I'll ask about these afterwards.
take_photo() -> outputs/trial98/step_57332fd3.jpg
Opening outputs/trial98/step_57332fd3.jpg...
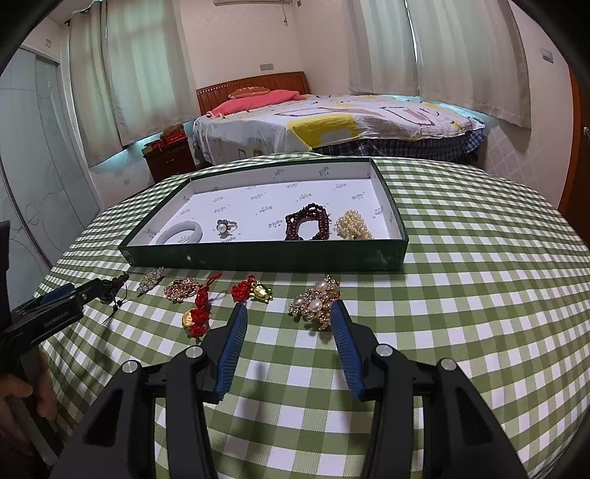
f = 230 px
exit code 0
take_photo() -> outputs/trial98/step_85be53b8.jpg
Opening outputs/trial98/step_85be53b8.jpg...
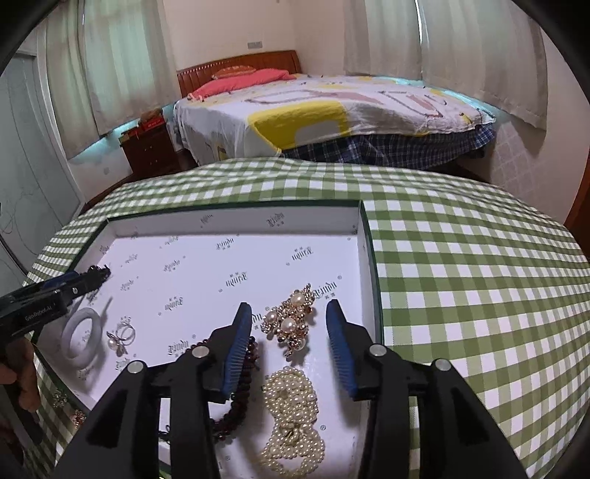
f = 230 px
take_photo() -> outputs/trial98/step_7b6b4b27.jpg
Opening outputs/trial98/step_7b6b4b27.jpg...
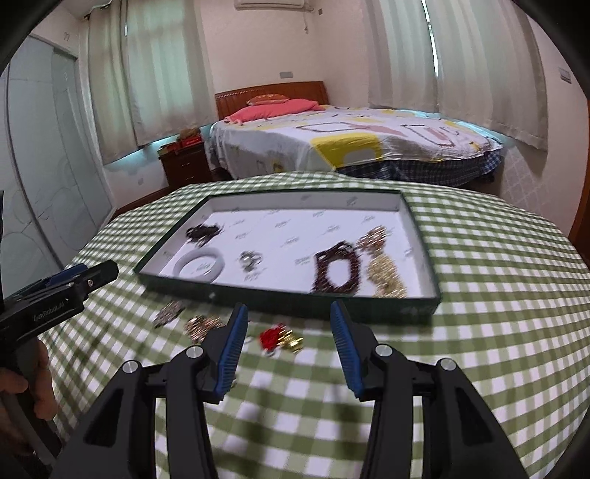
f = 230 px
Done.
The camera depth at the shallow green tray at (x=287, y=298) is 178 millimeters.
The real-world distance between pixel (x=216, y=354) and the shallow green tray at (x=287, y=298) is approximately 104 millimeters.
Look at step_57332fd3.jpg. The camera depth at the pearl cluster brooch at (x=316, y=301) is 149 millimeters.
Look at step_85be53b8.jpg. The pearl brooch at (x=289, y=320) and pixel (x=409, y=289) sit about 95 millimeters from each other.
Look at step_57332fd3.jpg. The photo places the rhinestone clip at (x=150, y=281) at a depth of 215 millimeters.
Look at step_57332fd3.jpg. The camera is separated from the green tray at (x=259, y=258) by 196 millimeters.
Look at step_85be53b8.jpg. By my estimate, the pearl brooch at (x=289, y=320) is 126 millimeters from the camera.
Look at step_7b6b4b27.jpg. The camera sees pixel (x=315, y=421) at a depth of 120 millimeters.
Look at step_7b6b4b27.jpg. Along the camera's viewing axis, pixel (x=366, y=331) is 90 millimeters out.
